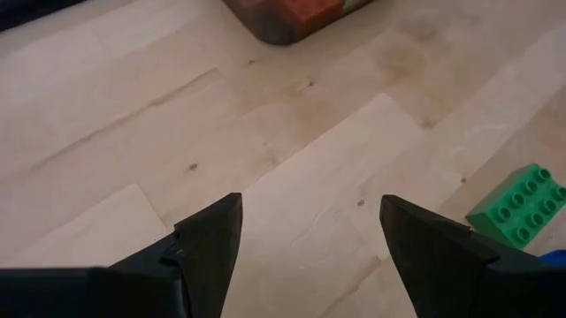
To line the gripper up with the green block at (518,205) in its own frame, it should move 0.149 m right and 0.038 m down.
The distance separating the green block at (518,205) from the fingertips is 0.171 m.
